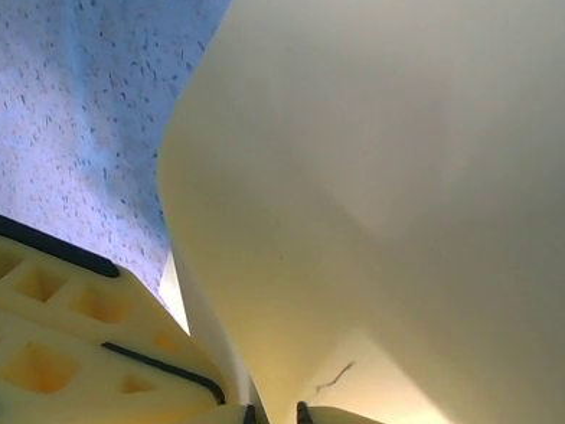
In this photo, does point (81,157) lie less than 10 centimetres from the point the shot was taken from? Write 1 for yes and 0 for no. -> 0
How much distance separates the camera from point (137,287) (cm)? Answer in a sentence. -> Relative to the camera, point (137,287) sits at a depth of 11.3 centimetres.
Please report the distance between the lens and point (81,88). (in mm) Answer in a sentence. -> The distance between the lens and point (81,88) is 179 millimetres.
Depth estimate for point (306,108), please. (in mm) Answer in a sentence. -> In this image, the depth of point (306,108) is roughly 103 millimetres.
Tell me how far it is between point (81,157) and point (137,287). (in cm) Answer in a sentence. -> The Euclidean distance from point (81,157) to point (137,287) measures 9.9 centimetres.
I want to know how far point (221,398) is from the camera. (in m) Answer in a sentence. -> In this image, the depth of point (221,398) is roughly 0.093 metres.
